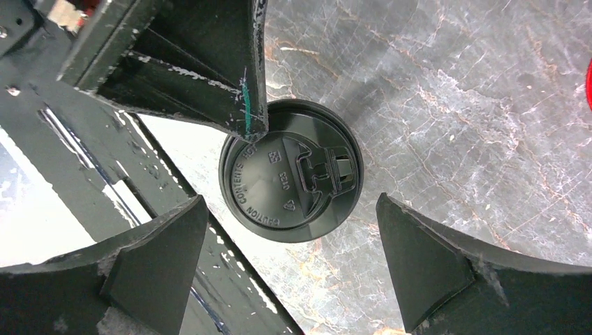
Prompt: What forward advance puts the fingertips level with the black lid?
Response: Around 2.7 cm.

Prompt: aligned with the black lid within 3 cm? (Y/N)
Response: Y.

